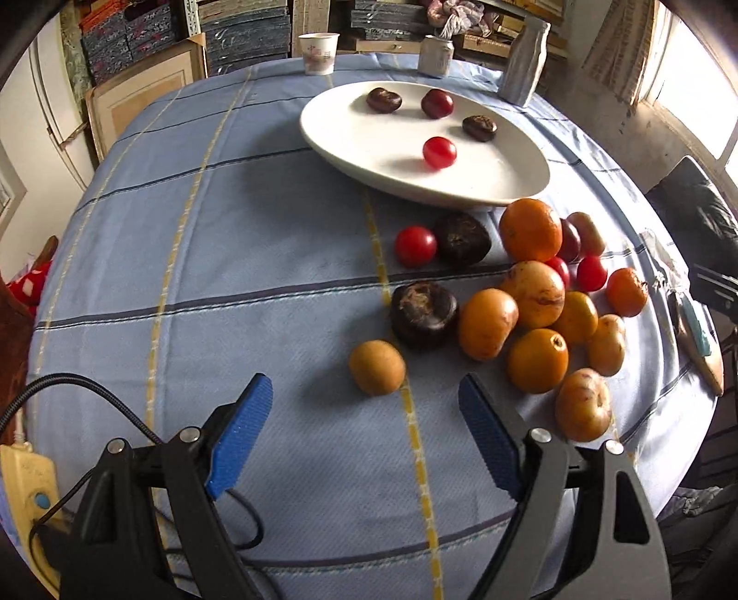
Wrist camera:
What depth would a depth sensor at the camera report for the point at (316, 493)? 0.121 m
How much extra distance from the camera does the point at (295, 74) have compared with the point at (241, 195)? 0.178 m
Range to the point at (283, 266)? 0.184 m
